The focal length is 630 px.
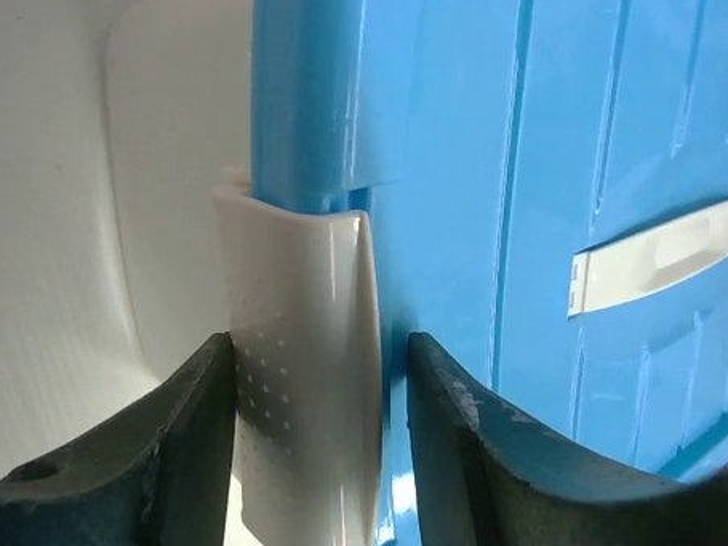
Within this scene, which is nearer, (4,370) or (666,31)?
(666,31)

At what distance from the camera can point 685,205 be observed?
221mm

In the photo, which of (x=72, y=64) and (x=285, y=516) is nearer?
(x=285, y=516)

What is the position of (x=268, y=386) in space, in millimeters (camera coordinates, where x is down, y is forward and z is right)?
(23, 128, -20)

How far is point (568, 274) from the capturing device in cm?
18.4

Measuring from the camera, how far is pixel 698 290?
9.67 inches

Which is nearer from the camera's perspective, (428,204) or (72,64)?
(428,204)

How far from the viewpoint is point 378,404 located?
0.131 metres

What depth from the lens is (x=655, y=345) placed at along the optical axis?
9.16 inches

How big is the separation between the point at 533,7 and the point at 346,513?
0.120 meters

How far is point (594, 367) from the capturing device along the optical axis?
0.682ft

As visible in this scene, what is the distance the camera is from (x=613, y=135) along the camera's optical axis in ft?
0.589

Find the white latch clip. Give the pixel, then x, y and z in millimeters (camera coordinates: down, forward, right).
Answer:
(298,409), at (27, 125, -13)

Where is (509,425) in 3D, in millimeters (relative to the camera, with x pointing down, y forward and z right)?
(22, 91, 21)

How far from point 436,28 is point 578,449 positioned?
0.086m

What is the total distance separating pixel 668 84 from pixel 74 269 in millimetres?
235

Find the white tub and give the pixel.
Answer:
[170, 168]

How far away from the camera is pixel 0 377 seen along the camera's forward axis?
25.4cm

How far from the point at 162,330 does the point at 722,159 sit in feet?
0.768
